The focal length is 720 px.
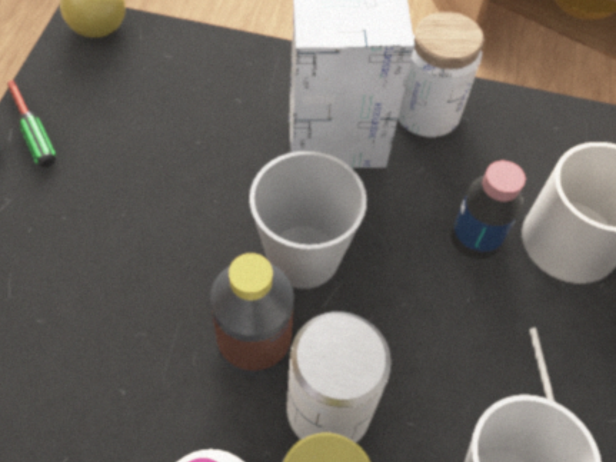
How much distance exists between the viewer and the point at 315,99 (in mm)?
615

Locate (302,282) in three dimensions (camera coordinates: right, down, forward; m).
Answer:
(-0.005, 0.044, 0.621)

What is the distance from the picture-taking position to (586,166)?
0.64 meters

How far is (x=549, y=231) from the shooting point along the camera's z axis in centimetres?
62.0

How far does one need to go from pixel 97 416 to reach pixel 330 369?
0.708 ft

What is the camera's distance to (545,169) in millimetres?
713

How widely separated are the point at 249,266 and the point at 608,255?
30.5 centimetres

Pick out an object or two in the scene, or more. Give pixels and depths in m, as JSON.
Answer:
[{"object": "mug", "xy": [605, 199], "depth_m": 0.667}, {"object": "screwdriver", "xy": [33, 130], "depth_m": 0.689}]

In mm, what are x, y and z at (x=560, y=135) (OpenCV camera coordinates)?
(251, -96, 736)

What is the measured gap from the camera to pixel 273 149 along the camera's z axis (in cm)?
71.2

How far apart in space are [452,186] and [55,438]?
41.9cm

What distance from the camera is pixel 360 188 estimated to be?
57.6 centimetres

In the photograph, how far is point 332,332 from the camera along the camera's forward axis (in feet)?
1.59

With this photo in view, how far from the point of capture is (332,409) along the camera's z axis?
470mm
